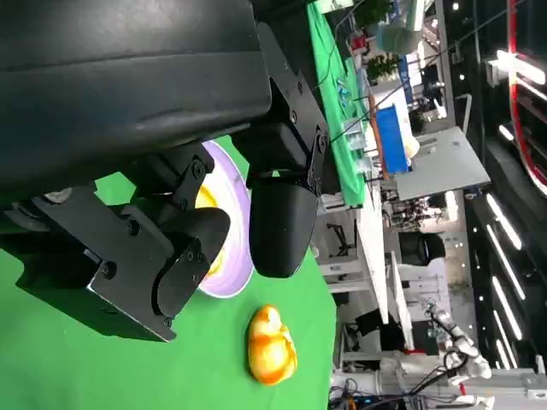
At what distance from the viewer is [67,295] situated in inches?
3.21

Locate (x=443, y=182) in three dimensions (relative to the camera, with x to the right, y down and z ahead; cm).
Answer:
(68.8, -10.0, 139.8)

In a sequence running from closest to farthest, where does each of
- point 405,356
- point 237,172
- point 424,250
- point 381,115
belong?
point 237,172 < point 381,115 < point 405,356 < point 424,250

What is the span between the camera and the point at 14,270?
8.22 inches

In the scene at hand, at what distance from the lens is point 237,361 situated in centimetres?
41.7

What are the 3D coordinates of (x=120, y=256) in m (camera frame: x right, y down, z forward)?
(-0.040, 0.013, 0.085)

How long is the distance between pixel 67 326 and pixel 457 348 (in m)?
2.376

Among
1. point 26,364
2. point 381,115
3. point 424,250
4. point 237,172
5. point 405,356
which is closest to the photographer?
point 26,364

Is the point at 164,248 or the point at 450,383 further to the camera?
the point at 450,383

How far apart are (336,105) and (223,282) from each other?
2.524 feet

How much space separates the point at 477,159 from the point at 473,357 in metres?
1.293

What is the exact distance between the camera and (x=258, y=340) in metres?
0.438

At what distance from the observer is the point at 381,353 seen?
2.912m

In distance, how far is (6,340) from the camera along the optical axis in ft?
0.650

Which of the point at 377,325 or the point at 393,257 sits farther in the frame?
the point at 377,325

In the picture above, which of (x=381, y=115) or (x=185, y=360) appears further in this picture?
(x=381, y=115)

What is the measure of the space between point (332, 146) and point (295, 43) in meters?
0.329

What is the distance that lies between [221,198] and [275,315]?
7.15 inches

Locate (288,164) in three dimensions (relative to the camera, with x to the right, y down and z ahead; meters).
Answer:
(0.004, -0.017, 0.141)

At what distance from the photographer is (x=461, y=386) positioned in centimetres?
214.5

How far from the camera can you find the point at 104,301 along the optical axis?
0.081m

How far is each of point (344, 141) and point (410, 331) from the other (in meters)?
2.444

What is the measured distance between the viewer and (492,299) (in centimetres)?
449.2
